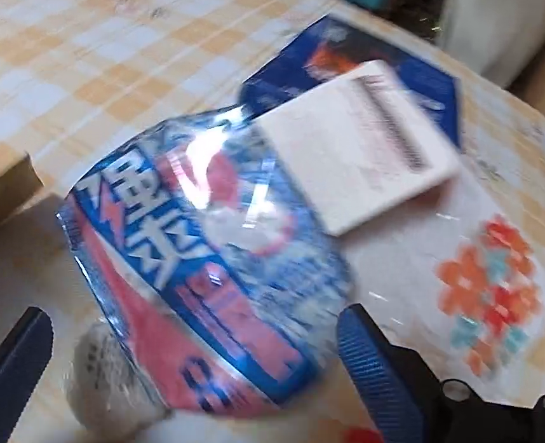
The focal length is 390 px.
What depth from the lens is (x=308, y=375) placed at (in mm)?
126

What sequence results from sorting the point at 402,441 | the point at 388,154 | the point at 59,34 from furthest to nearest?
the point at 59,34, the point at 388,154, the point at 402,441

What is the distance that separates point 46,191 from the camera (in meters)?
0.167

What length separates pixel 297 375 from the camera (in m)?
0.125

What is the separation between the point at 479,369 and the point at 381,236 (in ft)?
0.293

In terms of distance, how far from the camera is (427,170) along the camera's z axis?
139mm

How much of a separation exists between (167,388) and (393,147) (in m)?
0.123

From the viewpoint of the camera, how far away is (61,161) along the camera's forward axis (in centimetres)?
18.0

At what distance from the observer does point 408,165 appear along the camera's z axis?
0.144 metres

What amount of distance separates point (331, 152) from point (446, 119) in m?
0.141

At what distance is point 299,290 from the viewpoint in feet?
0.440

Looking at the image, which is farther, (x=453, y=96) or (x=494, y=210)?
(x=453, y=96)

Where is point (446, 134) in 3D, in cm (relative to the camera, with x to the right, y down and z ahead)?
(12.4, -5.8, 25.0)

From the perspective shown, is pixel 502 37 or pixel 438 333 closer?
pixel 438 333

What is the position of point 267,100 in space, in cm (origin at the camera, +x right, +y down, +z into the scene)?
(-0.1, -6.3, 20.0)

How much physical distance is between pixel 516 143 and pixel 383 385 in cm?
34.6

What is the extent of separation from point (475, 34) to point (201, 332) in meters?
0.479

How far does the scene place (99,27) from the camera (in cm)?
26.5

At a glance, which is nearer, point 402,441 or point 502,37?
point 402,441

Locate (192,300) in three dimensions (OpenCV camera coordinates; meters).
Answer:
(-0.026, 0.026, 0.126)

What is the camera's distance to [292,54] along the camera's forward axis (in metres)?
0.266

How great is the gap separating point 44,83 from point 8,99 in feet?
0.087

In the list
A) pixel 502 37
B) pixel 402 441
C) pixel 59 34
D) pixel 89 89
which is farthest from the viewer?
pixel 502 37
